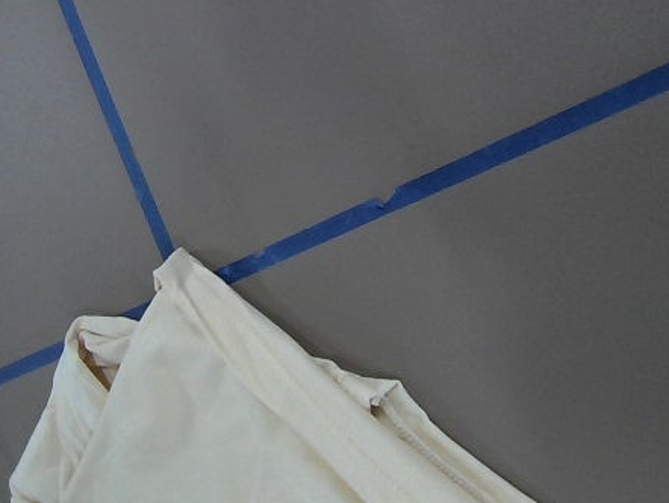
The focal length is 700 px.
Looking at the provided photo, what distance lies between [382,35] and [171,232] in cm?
15.8

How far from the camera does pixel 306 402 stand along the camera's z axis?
1.139 feet

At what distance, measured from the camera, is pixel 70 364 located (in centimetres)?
40.9

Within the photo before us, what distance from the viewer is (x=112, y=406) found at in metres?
0.404

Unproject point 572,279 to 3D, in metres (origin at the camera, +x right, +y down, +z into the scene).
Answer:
(0.101, 0.012, 0.298)

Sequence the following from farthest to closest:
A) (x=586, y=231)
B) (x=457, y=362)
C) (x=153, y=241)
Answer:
(x=153, y=241) → (x=457, y=362) → (x=586, y=231)

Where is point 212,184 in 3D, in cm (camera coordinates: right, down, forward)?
(-6.4, -3.6, 36.8)

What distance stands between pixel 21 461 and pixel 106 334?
0.108 meters

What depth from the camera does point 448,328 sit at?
0.323 m

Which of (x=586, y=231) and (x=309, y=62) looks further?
(x=309, y=62)

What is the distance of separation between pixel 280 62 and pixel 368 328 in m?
0.137

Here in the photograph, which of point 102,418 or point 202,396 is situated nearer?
point 202,396

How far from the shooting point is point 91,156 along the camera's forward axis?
40.1 cm

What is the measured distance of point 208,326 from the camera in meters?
0.362

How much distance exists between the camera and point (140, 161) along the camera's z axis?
387 millimetres

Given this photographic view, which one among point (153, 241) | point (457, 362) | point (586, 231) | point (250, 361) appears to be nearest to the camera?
point (586, 231)

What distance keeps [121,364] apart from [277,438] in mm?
101

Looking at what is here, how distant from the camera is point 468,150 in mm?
308

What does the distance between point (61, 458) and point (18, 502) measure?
4.4 centimetres

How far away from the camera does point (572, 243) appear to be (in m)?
0.296

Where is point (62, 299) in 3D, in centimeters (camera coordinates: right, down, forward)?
(-16.4, 2.9, 42.6)

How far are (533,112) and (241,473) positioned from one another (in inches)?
9.29

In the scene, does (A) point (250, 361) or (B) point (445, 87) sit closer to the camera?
(B) point (445, 87)
